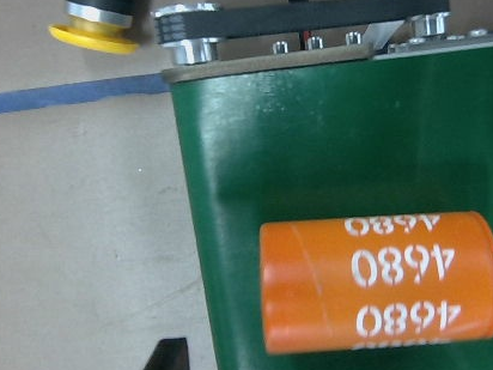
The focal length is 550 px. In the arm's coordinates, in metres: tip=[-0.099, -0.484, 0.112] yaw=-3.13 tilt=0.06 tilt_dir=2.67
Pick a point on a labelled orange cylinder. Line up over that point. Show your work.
Labelled orange cylinder: at (407, 278)
Spot straight below the gripper: (346, 319)
Gap right in the picture ≈ 0.020 m
Gap up in the picture ≈ 0.012 m
Picture right, in the arm's axes = (cos(yaw), sin(yaw)) = (cos(-3.13), sin(-3.13)) = (-1.000, -0.012)
Picture up, in the arm's axes = (-sin(yaw), cos(yaw)) = (0.012, -1.000)
Move = gap right × picture right + gap up × picture up = 0.020 × (-1.000, -0.012) + 0.012 × (0.012, -1.000) = (-0.020, -0.012) m
Goal = tip + move = (-0.099, -0.484) + (-0.020, -0.012) = (-0.119, -0.496) m
Length of the move = √((-0.020)² + (-0.012)²) = 0.023 m
Already lined up (within 0.02 m)? 0.023 ≥ 0.02, so no
